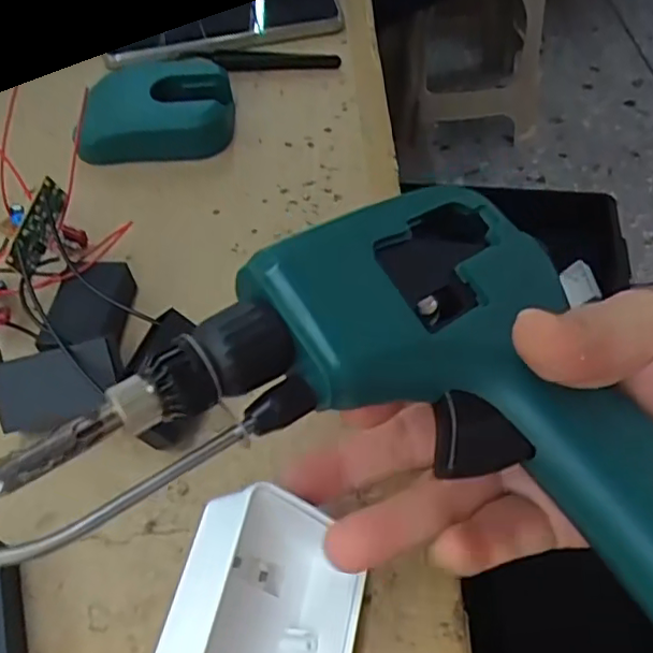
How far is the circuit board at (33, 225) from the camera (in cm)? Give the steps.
Opposite edges: (57, 184), (17, 271)
True size ≈ 4.1 cm
Size in pixels = √((57 − 17)² + (271 − 184)²) = 96 px
Focal length ≈ 650 px
Distance = focal length × true size / size in pixels = 650 × 4.1 / 96 = 27.8 cm
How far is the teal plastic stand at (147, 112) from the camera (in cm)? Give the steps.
Opposite edges: (81, 120), (236, 112)
True size ≈ 8.9 cm
Size in pixels = √((236 − 81)² + (120 − 112)²) = 155 px
Distance = focal length × true size / size in pixels = 650 × 8.9 / 155 = 37.3 cm
